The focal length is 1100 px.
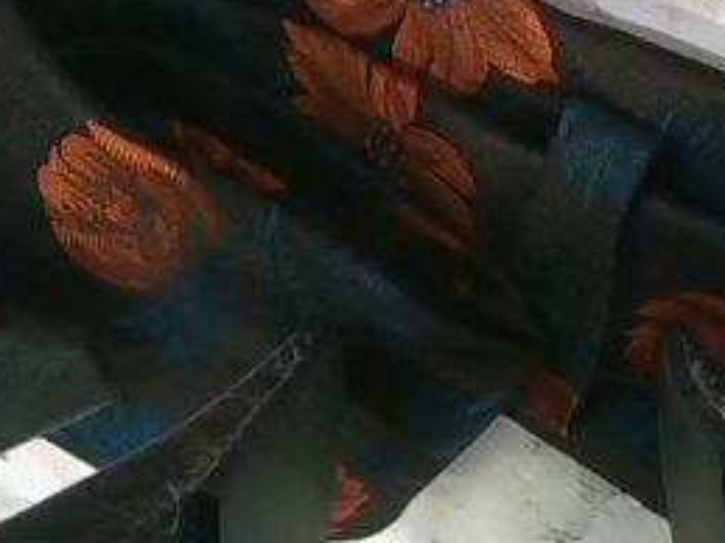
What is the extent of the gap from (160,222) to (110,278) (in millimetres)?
12

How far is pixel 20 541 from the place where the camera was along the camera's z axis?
8.7cm

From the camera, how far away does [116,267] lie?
143mm

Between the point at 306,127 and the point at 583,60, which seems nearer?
the point at 583,60

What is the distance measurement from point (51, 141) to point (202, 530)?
0.063 m

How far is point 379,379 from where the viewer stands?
0.145 m

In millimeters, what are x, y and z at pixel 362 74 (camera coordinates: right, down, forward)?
(0, -27, 153)

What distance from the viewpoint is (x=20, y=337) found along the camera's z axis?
13.6 centimetres

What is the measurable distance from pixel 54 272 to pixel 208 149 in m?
0.028

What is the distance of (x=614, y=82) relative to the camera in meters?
0.131

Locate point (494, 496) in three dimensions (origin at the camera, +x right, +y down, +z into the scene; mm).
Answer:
(22, 37, 181)

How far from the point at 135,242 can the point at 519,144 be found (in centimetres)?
4.9

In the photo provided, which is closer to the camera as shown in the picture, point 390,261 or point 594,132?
point 594,132

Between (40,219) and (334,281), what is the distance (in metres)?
0.037

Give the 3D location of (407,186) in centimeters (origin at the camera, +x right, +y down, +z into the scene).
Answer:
(0.7, -1.2, 15.4)

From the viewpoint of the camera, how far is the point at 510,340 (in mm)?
146

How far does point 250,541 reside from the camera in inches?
3.97

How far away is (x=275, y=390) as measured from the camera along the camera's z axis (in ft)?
0.403

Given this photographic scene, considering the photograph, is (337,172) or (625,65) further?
(337,172)

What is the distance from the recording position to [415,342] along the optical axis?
5.56 inches

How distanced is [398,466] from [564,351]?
0.027 metres
